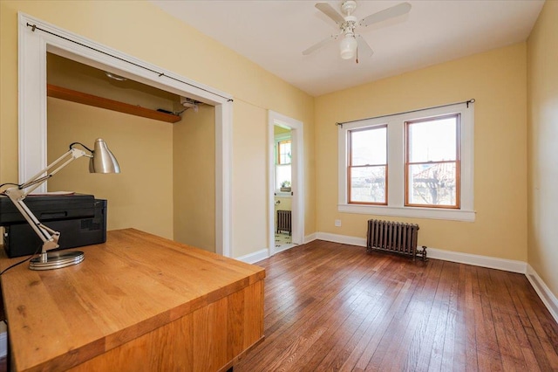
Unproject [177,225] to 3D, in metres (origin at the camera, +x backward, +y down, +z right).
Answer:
(-3.75, 0.64, -1.65)

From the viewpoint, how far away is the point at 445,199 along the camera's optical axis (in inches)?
141

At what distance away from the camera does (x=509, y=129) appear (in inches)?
120

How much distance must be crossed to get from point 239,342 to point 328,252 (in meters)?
3.16

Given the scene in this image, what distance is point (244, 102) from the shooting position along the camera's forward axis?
3.37m

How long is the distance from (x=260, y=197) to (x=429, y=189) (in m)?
2.71

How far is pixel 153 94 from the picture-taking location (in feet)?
12.3

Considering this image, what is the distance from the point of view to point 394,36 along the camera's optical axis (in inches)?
112

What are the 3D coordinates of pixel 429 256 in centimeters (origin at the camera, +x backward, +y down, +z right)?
(-365, 111, 238)

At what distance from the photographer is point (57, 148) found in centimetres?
276

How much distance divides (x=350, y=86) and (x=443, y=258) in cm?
331

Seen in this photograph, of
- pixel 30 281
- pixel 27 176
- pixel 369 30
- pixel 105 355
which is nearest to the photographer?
pixel 105 355

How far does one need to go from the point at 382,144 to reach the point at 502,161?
1612 millimetres

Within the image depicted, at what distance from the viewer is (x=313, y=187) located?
4871 millimetres

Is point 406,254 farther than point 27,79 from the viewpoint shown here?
Yes

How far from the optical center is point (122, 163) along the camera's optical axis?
3.32 m

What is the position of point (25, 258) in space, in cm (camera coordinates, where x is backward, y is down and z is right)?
(-129, 41, -141)

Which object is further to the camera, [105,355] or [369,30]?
[369,30]

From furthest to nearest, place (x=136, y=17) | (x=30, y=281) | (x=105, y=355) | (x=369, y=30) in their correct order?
(x=369, y=30) → (x=136, y=17) → (x=30, y=281) → (x=105, y=355)

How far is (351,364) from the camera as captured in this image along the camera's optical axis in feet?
4.99

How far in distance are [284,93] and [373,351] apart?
3797mm

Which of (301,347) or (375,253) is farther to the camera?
(375,253)

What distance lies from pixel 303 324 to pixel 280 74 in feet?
11.8
